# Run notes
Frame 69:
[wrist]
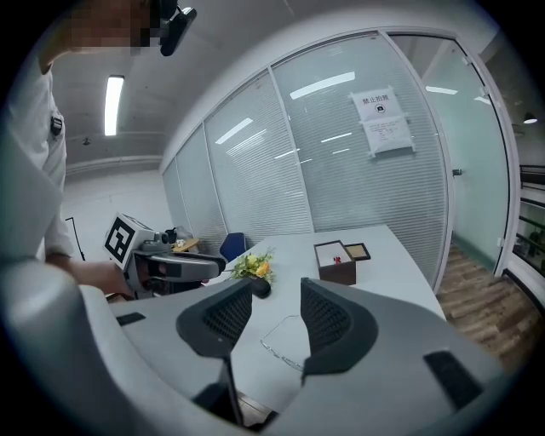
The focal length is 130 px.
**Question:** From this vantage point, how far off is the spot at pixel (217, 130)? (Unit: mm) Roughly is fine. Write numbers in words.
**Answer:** One thousand three hundred thirty-eight millimetres.

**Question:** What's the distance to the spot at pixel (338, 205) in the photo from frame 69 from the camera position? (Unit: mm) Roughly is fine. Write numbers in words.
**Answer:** Nine hundred twenty-four millimetres.

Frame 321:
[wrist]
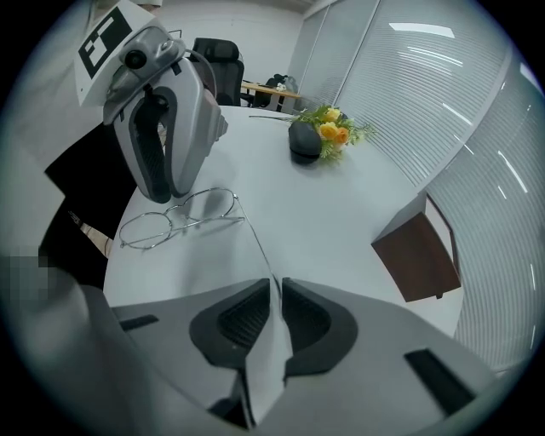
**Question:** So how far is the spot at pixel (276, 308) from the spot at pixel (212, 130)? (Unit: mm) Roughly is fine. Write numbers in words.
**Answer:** One hundred eighty-two millimetres.

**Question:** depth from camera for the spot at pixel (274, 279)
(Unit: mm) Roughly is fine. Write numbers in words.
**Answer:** One hundred thirty-one millimetres.

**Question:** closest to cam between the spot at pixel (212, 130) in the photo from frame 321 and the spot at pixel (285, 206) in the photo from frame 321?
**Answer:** The spot at pixel (212, 130) in the photo from frame 321.

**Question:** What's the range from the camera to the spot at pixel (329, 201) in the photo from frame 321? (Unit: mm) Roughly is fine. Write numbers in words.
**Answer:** Two hundred twenty-one millimetres.

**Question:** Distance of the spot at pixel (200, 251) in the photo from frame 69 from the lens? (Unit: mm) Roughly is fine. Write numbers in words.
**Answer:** Two thousand two hundred forty-one millimetres.

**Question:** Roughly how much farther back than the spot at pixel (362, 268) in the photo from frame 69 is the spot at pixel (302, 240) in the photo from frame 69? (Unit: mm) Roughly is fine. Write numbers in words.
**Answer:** Four hundred seventy-five millimetres.

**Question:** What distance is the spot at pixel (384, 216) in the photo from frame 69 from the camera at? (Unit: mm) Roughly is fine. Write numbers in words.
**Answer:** Seven hundred seventy-three millimetres.

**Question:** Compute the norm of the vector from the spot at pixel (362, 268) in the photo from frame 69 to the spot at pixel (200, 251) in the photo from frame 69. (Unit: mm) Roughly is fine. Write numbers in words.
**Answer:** Two thousand five hundred eighty-six millimetres.

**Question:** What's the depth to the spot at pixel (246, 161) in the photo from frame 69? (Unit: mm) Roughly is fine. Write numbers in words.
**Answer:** One thousand two hundred thirty-seven millimetres.

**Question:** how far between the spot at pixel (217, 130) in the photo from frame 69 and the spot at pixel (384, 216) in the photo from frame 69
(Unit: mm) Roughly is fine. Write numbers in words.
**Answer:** One thousand nine hundred twenty-two millimetres.

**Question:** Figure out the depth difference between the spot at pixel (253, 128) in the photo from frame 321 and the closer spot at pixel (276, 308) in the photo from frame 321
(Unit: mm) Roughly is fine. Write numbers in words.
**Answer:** Two hundred twenty millimetres.

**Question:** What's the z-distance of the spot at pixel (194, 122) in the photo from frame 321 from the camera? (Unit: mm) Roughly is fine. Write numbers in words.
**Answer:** Seventy-one millimetres.

